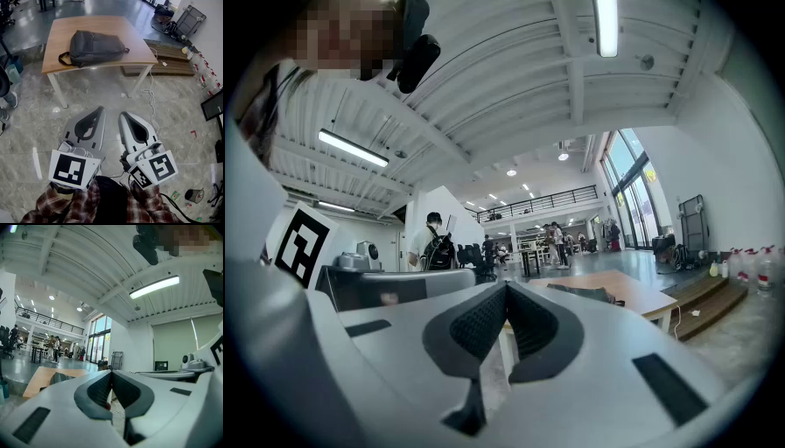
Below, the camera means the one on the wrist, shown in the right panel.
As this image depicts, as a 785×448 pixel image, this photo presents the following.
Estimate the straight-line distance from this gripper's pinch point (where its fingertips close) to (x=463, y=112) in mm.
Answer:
2116

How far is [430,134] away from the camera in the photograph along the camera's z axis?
1562mm

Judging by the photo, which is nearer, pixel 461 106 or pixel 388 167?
pixel 461 106

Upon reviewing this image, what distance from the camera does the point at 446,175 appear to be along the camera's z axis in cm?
254.4

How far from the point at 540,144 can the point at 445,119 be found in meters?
1.483

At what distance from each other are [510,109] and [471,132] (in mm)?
723

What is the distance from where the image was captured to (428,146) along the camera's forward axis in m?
1.919

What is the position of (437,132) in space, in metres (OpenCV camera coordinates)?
(-1.056, -1.301, 1.628)

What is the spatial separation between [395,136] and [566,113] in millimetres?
2692

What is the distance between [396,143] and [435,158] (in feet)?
2.546

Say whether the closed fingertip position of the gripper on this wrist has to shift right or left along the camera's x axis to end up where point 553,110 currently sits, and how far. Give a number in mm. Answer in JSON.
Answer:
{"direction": "right", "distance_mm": 668}

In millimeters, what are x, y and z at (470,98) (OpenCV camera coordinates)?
(-465, -1502, 1277)

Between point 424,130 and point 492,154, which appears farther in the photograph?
point 492,154

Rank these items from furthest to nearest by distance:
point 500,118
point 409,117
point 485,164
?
point 485,164
point 500,118
point 409,117

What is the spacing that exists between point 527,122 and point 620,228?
19.538 ft

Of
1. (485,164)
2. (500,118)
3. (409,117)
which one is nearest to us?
(409,117)

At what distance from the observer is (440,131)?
1669mm

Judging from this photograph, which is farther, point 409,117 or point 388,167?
point 388,167

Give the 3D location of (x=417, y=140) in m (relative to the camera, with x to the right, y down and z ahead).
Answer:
(-1.493, -1.288, 1.734)

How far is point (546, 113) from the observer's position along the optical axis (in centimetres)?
160.7

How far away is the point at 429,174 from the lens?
8.812ft

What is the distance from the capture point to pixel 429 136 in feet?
5.184

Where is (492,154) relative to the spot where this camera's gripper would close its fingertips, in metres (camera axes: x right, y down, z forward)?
(-0.262, -1.161, 2.066)

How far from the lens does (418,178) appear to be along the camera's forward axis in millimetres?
2766

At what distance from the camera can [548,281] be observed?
1408mm

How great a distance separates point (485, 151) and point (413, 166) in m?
1.599
